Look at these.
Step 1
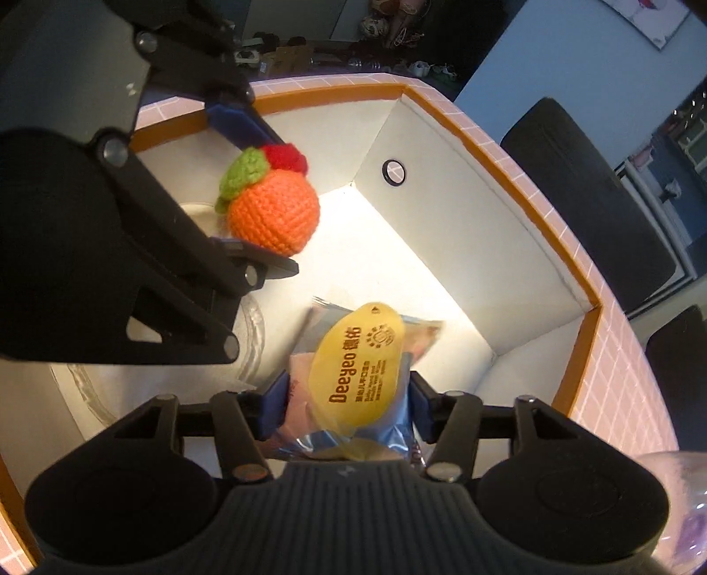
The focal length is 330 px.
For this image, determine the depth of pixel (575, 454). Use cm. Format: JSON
{"result_cm": 5.3}
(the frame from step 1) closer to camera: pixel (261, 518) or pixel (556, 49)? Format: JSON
{"result": "pixel (261, 518)"}
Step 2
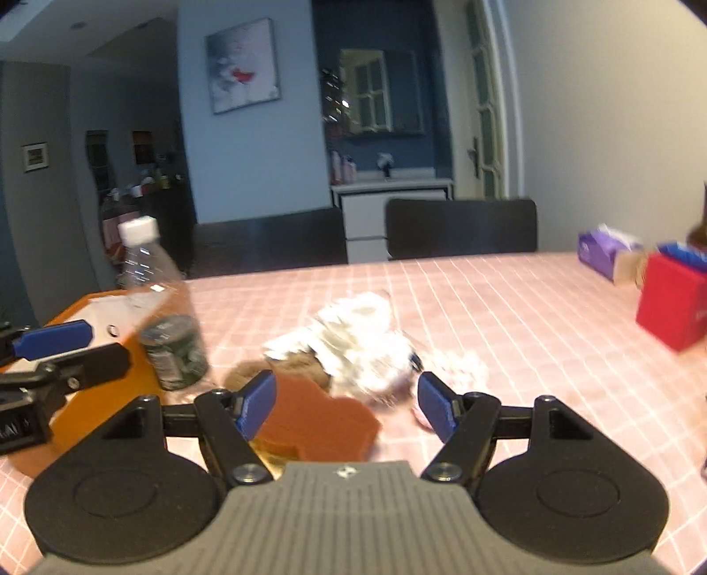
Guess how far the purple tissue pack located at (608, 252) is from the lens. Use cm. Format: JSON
{"result_cm": 52.3}
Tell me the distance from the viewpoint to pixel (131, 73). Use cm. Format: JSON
{"result_cm": 211.3}
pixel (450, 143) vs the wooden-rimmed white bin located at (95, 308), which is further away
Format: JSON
{"result": "pixel (450, 143)"}
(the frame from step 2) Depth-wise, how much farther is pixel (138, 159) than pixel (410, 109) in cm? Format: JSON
{"result_cm": 45.0}
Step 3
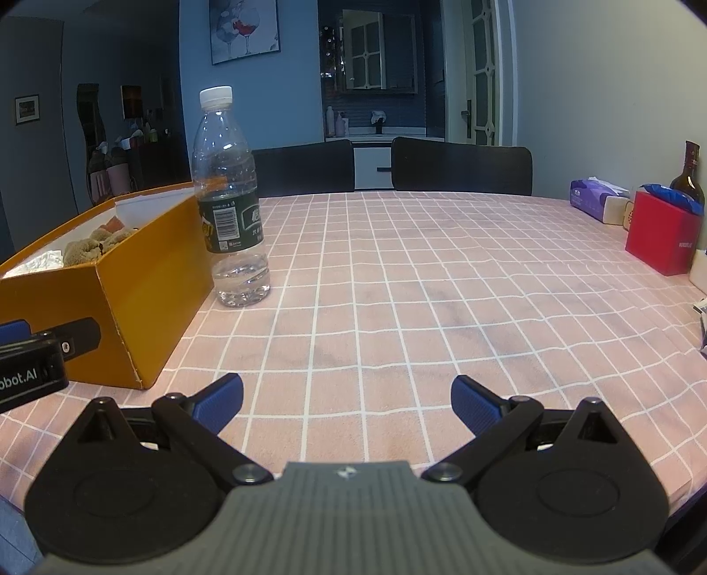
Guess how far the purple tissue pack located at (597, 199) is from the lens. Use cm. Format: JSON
{"result_cm": 58.1}
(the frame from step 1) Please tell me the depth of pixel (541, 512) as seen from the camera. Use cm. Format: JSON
{"result_cm": 4.3}
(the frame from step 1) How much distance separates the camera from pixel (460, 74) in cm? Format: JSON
{"result_cm": 252.8}
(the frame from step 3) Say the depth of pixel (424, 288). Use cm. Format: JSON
{"result_cm": 34.6}
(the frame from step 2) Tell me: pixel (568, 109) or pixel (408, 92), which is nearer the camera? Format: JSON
{"result": "pixel (568, 109)"}
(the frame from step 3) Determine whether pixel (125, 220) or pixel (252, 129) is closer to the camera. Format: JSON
{"result": "pixel (125, 220)"}
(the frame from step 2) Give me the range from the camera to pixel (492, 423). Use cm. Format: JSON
{"result_cm": 7.5}
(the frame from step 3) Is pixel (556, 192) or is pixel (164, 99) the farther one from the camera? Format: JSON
{"result": "pixel (164, 99)"}
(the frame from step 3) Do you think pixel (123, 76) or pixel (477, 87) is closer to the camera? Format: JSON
{"result": "pixel (477, 87)"}
